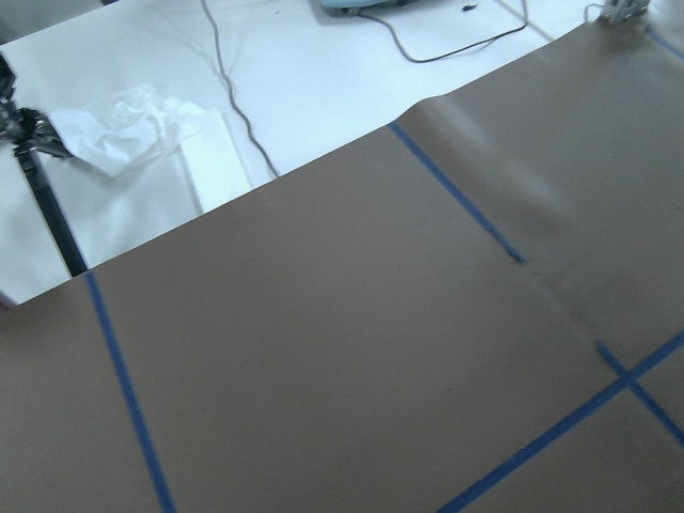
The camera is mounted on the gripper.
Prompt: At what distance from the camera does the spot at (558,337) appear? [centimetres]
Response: Roughly 48 centimetres

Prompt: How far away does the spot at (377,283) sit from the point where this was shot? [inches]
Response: Roughly 20 inches

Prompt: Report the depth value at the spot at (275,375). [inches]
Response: Roughly 18 inches

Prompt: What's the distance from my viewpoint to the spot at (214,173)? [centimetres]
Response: Roughly 70 centimetres

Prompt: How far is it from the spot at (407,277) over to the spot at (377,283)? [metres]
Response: Roughly 0.03 metres

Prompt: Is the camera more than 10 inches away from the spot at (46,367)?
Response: Yes

